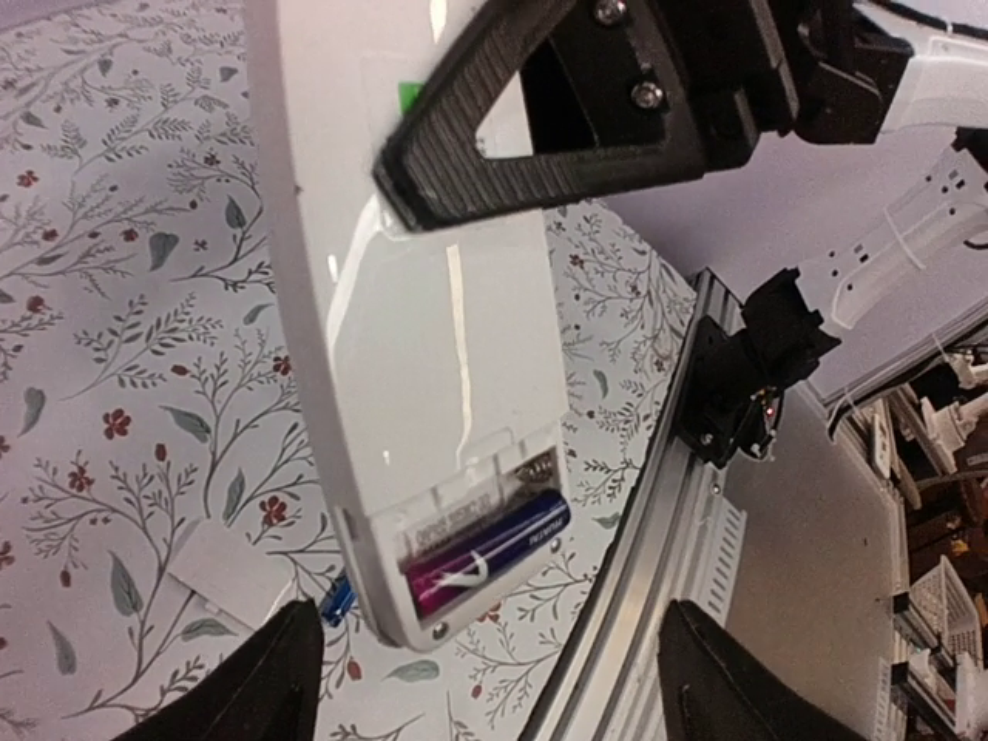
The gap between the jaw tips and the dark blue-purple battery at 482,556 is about 1.6 cm.
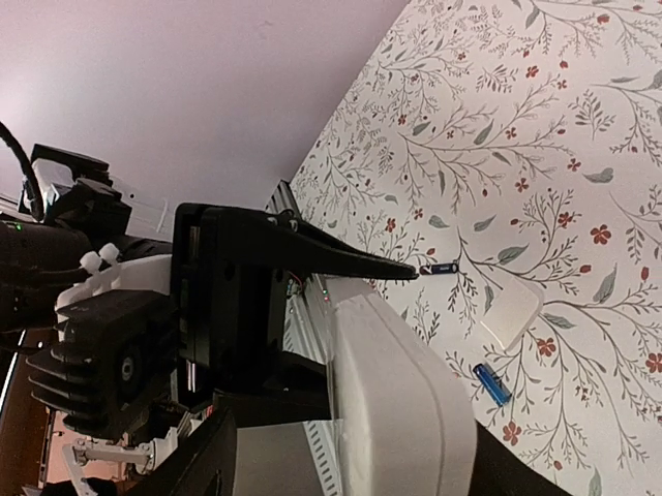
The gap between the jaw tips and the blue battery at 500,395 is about 21.0 cm.
